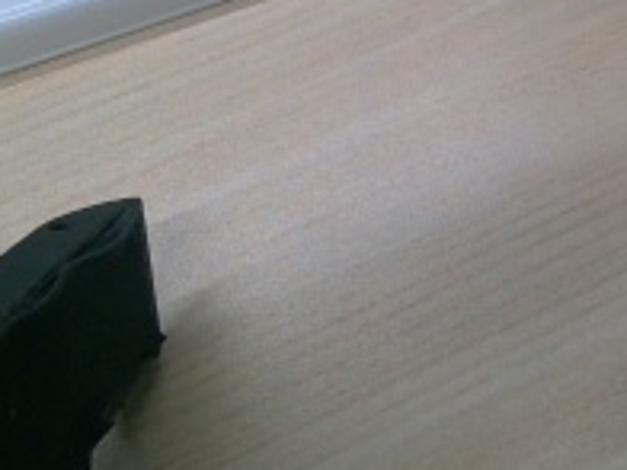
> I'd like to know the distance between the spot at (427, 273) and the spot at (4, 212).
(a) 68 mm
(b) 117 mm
a
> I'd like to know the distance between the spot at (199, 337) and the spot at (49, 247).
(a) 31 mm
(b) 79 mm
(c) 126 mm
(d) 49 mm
a
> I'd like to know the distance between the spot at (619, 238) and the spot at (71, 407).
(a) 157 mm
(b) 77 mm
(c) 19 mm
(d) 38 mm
b
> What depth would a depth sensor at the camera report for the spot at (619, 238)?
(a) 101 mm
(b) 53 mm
a
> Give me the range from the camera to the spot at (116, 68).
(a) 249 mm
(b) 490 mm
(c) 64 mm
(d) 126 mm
d
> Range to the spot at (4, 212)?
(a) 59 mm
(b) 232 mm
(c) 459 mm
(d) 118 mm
d
